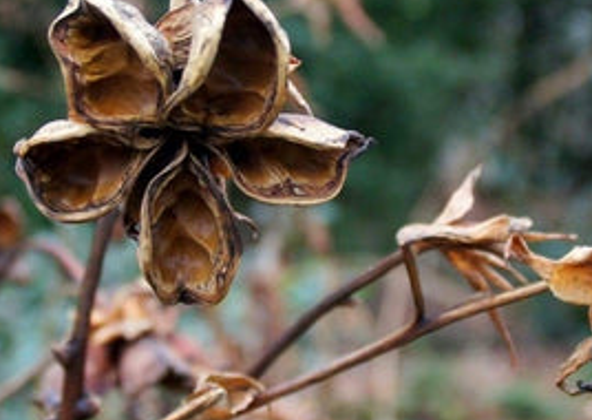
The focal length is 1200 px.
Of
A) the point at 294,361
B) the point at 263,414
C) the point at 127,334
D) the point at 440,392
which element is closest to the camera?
the point at 127,334

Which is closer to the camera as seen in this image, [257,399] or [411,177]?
[257,399]

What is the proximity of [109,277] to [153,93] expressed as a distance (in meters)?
1.32

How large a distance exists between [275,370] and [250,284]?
0.93 feet

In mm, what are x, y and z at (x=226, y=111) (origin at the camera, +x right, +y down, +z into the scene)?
(-22, -32, 390)

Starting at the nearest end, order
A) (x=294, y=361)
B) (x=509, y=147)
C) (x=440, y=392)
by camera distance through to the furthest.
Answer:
(x=294, y=361)
(x=440, y=392)
(x=509, y=147)

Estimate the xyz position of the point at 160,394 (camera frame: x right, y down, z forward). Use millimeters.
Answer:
(-100, 136, 888)

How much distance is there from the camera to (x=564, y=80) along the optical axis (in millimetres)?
1634

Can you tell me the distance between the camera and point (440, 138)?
5953mm

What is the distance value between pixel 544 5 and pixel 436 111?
2441 millimetres

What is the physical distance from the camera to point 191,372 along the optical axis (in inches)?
24.0

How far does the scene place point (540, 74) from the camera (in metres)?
8.04

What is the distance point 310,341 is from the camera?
86.9 inches

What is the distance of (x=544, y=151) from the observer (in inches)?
317

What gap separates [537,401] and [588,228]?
1.96m

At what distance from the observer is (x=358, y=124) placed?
18.2ft

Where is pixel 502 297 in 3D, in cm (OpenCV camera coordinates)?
(7, 3, 43)

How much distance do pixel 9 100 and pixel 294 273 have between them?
8.33 ft

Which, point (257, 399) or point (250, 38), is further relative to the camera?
point (257, 399)

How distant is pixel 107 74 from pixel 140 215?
0.05 meters

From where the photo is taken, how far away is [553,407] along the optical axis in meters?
5.09

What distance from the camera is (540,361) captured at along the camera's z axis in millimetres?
6161

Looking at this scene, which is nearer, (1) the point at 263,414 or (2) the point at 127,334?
(2) the point at 127,334
